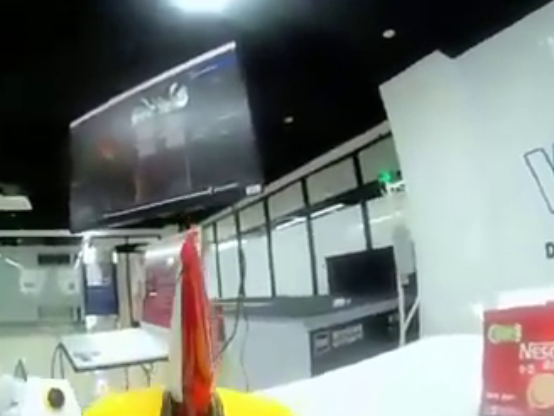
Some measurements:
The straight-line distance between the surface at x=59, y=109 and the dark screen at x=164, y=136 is 99.1 in.
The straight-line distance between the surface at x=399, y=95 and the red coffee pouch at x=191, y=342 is 124.8 in.
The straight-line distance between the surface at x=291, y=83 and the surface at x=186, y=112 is 94.0 in.
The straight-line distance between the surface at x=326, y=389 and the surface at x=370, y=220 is 135.7 in.
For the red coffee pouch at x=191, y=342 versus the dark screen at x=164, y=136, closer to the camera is the red coffee pouch.
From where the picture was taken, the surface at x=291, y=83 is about 117.2 in away.
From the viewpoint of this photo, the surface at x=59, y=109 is 102.8 in away.
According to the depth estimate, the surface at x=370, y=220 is 157.7 in from the camera.
